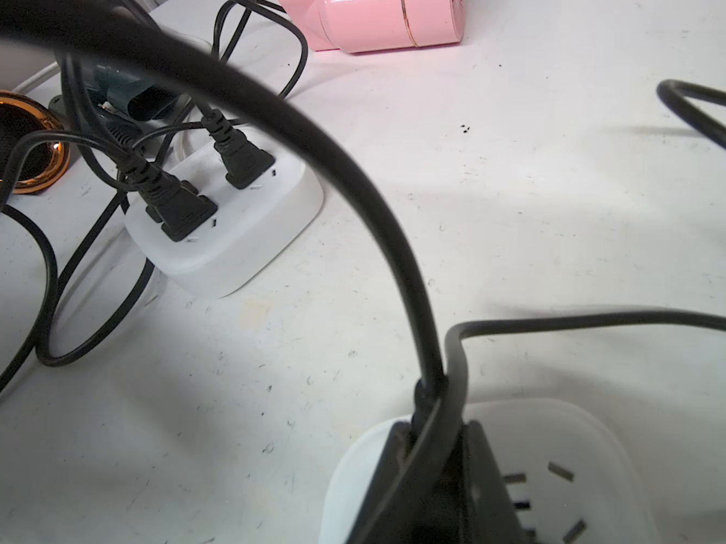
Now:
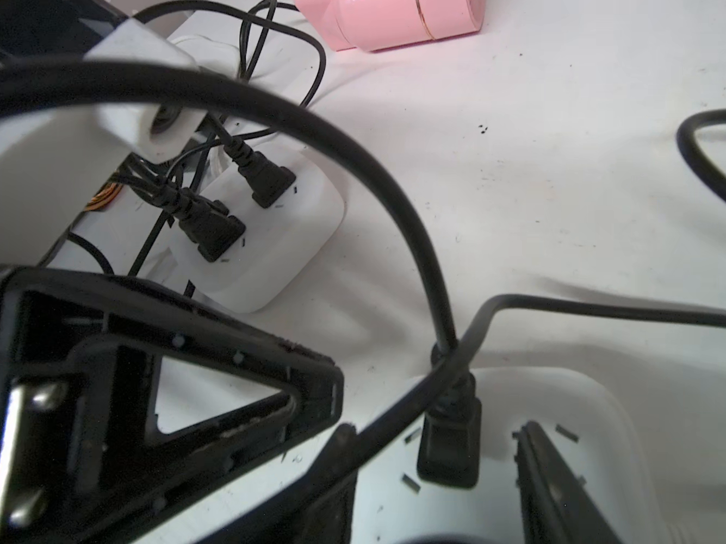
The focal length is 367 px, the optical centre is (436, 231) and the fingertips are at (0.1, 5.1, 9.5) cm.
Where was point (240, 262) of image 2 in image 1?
[209, 242]
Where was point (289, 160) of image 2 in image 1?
[266, 145]
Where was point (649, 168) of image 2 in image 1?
[621, 166]
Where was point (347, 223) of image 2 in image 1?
[327, 212]
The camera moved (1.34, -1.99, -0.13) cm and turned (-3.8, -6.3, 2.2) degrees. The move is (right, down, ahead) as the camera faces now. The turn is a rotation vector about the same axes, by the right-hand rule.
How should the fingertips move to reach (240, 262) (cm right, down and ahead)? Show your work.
In image 1: (209, 242)
Lens distortion: small
Without the rotation = (209, 242) rotated by (3.8, 6.3, -2.2) degrees = (262, 225)
Parallax in y = 225 − 262 = -37 px
Pixels from centre = 225 − 231 = -6 px
Depth = (focal length × move down − pixels from centre × move ahead) ÷ parallax = (367 × (-1.99) − (-6) × (-0.13)) ÷ (-37) = (-730.33 − 0.78) ÷ (-37) = -731.11 ÷ (-37) = 19.8 cm
Right of the camera ≈ -10.6 cm
Down from the camera ≈ 1.5 cm
From the fingertips = (right, down, depth) − fingertips = (-10.6, 1.5, 19.8) − (0.1, 5.1, 9.5) = (-10.7, -3.6, 10.3) cm
Between the fingers? no
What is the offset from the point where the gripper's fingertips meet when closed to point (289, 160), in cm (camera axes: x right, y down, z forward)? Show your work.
In image 1: (266, 145)
Lens distortion: small
Without the rotation = (266, 145) rotated by (3.8, 6.3, -2.2) degrees = (307, 129)
Parallax in y = 129 − 160 = -31 px
Pixels from centre = 129 − 231 = -102 px
Depth = (focal length × move down − pixels from centre × move ahead) ÷ parallax = (367 × (-1.99) − (-102) × (-0.13)) ÷ (-31) = (-730.33 − 13.26) ÷ (-31) = -743.59 ÷ (-31) = 24.0 cm
Right of the camera ≈ -9.6 cm
Down from the camera ≈ -4.4 cm
From the fingertips = (right, down, depth) − fingertips = (-9.6, -4.4, 24.0) − (0.1, 5.1, 9.5) = (-9.7, -9.5, 14.5) cm
Between the fingers? no
